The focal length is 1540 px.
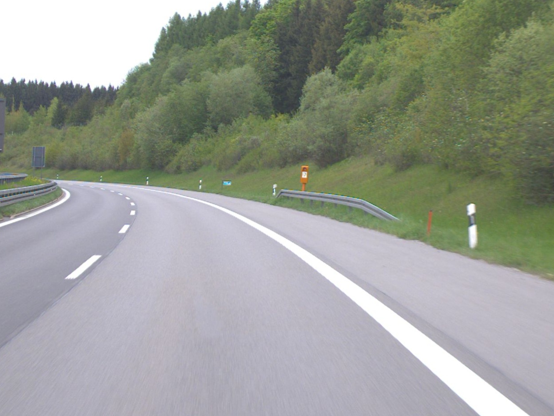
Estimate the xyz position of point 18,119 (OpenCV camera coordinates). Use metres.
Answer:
(-10.99, -3.71, 65.31)

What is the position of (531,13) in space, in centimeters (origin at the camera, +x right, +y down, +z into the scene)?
(1165, -882, 7059)

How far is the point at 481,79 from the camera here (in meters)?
71.7

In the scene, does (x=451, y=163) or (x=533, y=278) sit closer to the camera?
(x=533, y=278)

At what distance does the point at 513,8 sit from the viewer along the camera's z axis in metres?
69.4

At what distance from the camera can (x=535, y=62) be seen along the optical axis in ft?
203

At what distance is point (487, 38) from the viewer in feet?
234

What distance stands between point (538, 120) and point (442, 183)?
18.9m

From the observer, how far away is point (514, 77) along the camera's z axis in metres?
60.1

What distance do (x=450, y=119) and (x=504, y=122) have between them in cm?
1558

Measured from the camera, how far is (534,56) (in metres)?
61.5

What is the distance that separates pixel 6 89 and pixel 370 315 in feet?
165

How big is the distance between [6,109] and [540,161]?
26583 millimetres

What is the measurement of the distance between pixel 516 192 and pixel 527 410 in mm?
44909

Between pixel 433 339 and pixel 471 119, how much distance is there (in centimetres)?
5980

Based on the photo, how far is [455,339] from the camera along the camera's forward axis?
1440 cm

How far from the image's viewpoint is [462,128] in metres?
72.5

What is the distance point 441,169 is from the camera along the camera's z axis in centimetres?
7901

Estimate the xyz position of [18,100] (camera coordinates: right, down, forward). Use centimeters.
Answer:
(-1100, -454, 6523)
